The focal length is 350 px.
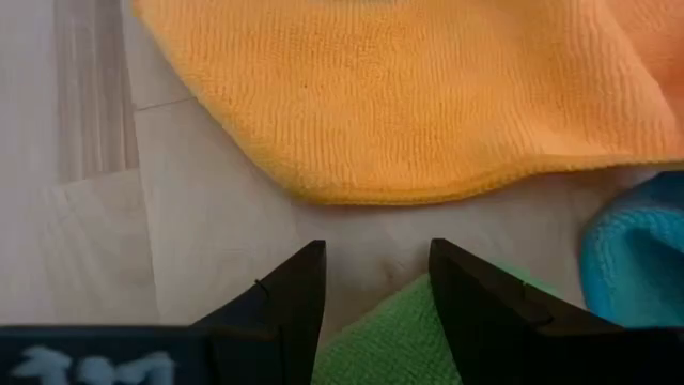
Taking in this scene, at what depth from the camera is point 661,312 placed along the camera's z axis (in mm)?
109

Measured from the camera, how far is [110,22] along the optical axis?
12.6cm

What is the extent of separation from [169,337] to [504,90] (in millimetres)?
134

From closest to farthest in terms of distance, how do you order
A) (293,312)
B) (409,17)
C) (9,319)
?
(293,312) → (9,319) → (409,17)

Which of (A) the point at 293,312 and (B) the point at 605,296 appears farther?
(B) the point at 605,296

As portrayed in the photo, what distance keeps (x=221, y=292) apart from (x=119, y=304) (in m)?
0.03

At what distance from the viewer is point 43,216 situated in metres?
0.11

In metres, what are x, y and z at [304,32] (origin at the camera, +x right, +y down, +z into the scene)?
(-0.016, -0.062, 0.132)

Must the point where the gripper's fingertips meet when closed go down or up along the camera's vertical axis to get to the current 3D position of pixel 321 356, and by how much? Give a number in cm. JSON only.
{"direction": "down", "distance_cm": 3.2}

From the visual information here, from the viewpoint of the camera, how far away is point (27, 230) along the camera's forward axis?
0.11m

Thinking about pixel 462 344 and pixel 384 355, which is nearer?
pixel 462 344

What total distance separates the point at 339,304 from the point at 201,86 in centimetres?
8.9

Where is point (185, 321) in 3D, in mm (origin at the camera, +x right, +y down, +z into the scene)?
(-49, 39, 105)

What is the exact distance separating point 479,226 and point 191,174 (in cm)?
10.0

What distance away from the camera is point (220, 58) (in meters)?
0.13

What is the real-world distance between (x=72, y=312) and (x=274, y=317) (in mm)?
84

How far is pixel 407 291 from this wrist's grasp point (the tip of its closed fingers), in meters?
0.02

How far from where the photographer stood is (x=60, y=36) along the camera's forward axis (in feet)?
0.40

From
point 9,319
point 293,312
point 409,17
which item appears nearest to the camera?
point 293,312

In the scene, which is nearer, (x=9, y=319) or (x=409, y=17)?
(x=9, y=319)

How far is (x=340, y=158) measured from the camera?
121mm

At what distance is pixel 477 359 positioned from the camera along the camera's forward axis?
7.6 centimetres

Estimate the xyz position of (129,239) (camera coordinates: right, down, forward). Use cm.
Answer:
(-6.9, 1.4, 10.9)

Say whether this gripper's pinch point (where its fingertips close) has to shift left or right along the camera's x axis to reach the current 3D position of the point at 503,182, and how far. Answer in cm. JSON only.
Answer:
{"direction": "right", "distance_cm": 4.4}

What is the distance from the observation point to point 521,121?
0.12 m

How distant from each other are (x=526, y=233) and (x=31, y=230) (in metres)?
0.16

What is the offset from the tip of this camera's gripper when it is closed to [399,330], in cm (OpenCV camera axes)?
(0.7, 2.5, 0.0)
